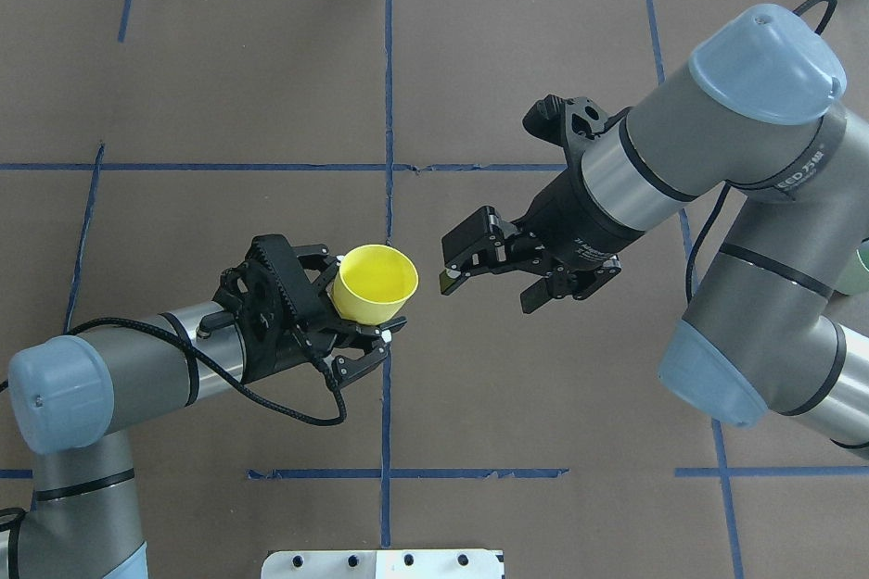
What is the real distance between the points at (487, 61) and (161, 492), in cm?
72.2
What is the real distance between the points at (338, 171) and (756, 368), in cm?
59.5
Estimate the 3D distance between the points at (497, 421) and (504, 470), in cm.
5.5
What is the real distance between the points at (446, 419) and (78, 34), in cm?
77.7
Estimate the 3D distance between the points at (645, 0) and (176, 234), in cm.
77.8
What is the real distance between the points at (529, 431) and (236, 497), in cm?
35.0
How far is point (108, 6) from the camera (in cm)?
98.6
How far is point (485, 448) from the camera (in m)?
0.765
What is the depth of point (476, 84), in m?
0.942
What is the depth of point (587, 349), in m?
0.811
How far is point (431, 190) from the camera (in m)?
0.887
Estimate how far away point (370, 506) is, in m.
0.741
